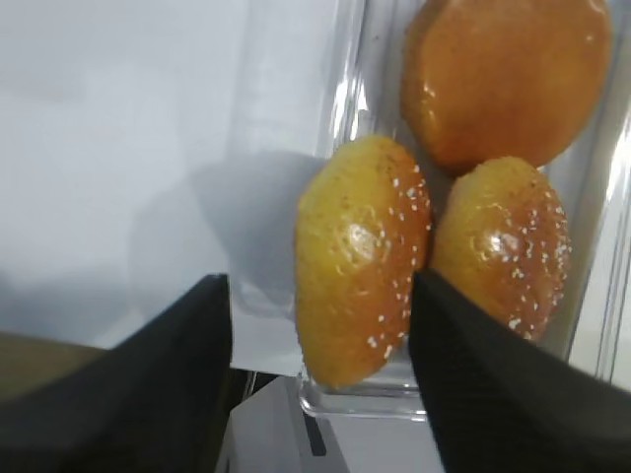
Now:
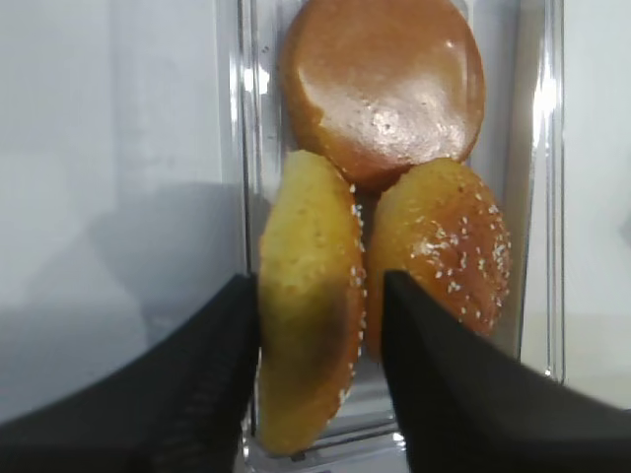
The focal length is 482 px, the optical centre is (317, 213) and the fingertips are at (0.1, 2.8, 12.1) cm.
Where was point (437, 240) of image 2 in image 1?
[507, 227]
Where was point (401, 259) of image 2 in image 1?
[471, 239]
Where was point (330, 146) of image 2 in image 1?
[430, 126]
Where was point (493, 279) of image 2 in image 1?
[553, 276]
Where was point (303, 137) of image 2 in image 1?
[409, 111]
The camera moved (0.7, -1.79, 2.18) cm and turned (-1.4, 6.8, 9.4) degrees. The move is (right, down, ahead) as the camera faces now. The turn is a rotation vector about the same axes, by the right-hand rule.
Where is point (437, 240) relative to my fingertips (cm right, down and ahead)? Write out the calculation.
Same point in image 1: (507, 227)
Lens distortion: small
With the camera's turn undone = (507, 227) rotated by (1.4, -6.8, -9.4) degrees = (443, 189)
Parallax in y = 189 - 240 = -51 px
Pixels from centre = 189 - 213 = -24 px
Depth = (focal length * move down - pixels from centre * move ahead) / parallax = (482 * (-1.79) - (-24) * 2.18) / (-51) = (-862.78 - (-52.32)) / (-51) = -810.46 / (-51) = 15.9 cm
Right of the camera = (x - centre x) * depth / focal length = (437 - 317) * 15.9 / 482 = 4.0 cm
Down from the camera = (y - centre y) * depth / focal length = (240 - 213) * 15.9 / 482 = 0.9 cm
Offset = (right, down, depth) - fingertips = (4.0, 0.9, 15.9) - (0.1, 2.8, 12.1) = (3.9, -1.9, 3.8) cm
Between the fingers? no
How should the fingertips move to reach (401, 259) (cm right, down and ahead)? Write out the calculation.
Same point in image 1: (471, 239)
Lens distortion: small
With the camera's turn undone = (471, 239) rotated by (1.4, -6.8, -9.4) degrees = (411, 207)
Parallax in y = 207 - 259 = -52 px
Pixels from centre = 207 - 213 = -6 px
Depth = (focal length * move down - pixels from centre * move ahead) / parallax = (482 * (-1.79) - (-6) * 2.18) / (-52) = (-862.78 - (-13.08)) / (-52) = -849.7 / (-52) = 16.3 cm
Right of the camera = (x - centre x) * depth / focal length = (401 - 317) * 16.3 / 482 = 2.8 cm
Down from the camera = (y - centre y) * depth / focal length = (259 - 213) * 16.3 / 482 = 1.6 cm
Offset = (right, down, depth) - fingertips = (2.8, 1.6, 16.3) - (0.1, 2.8, 12.1) = (2.7, -1.2, 4.2) cm
Between the fingers? no
